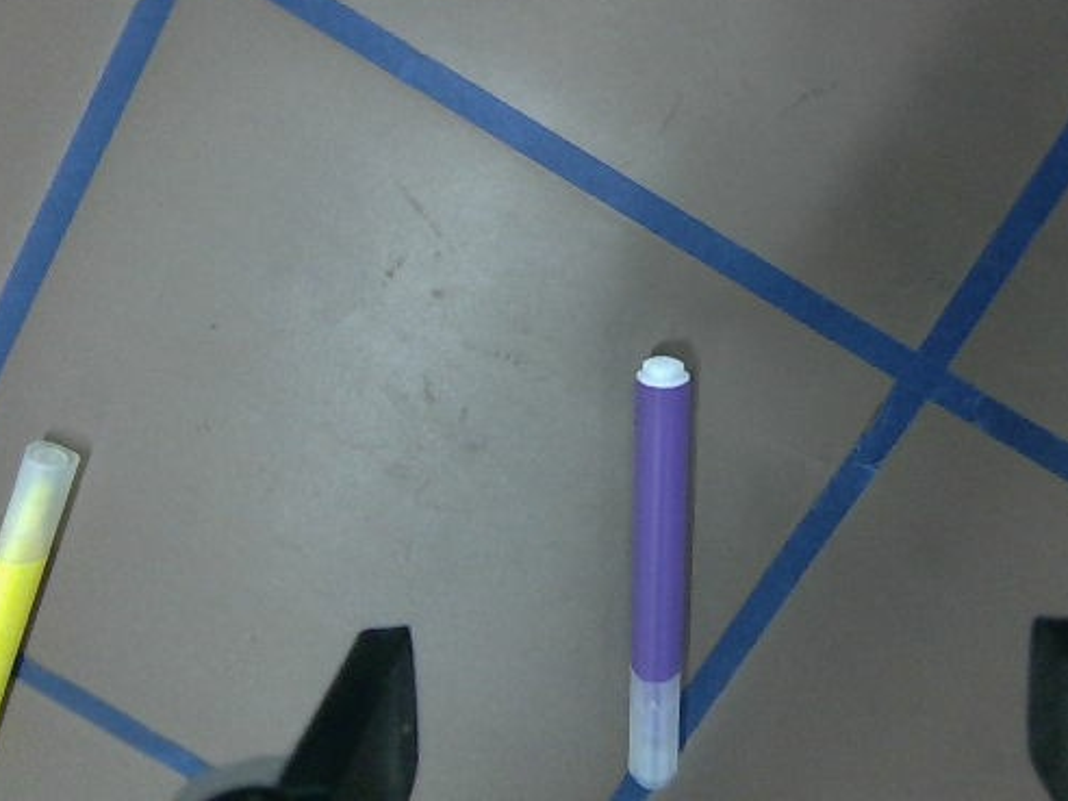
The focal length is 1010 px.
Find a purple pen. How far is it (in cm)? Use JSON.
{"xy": [658, 571], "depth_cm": 29.9}
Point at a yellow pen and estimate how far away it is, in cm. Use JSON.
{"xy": [3, 628], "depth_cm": 31.9}
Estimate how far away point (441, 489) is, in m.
0.310
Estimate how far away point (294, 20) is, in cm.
28.5
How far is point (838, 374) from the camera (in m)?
0.294
